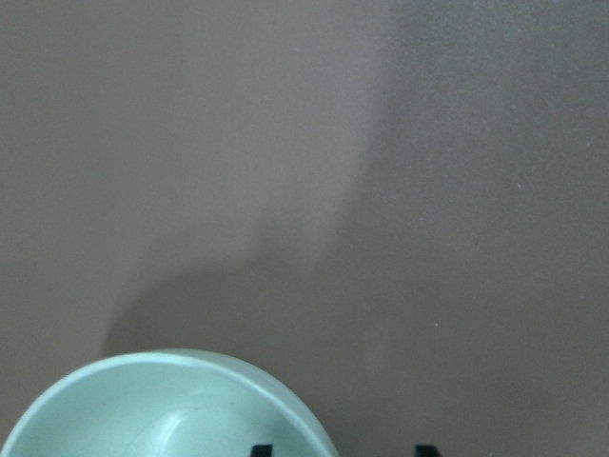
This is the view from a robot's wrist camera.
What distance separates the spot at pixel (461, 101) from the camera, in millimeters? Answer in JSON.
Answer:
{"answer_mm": 183}
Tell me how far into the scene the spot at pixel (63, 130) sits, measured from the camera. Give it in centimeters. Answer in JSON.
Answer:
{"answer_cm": 21.4}
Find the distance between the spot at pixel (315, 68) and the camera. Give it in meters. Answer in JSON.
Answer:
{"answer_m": 0.194}
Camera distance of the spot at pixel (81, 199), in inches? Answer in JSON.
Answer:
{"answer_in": 8.4}
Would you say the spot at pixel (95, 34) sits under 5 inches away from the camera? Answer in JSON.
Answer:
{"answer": false}
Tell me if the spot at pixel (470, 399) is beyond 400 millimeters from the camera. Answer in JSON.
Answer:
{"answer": false}
